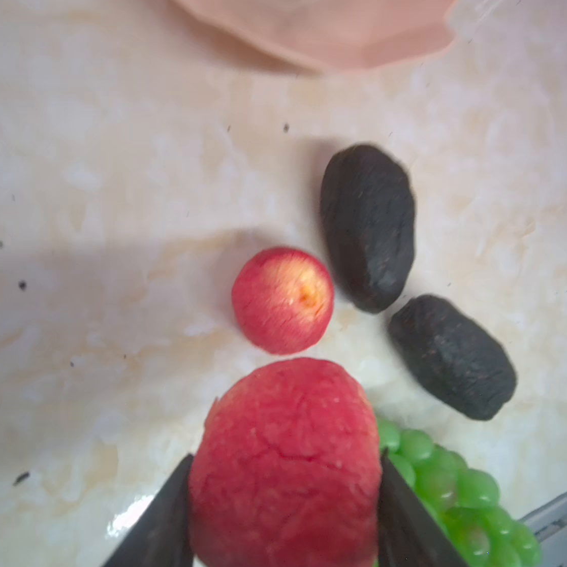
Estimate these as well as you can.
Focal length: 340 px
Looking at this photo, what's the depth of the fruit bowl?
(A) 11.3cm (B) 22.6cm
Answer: B
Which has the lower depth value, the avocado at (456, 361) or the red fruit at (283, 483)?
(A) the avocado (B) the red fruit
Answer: B
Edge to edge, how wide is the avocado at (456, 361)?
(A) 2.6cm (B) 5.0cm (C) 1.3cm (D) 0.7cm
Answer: B
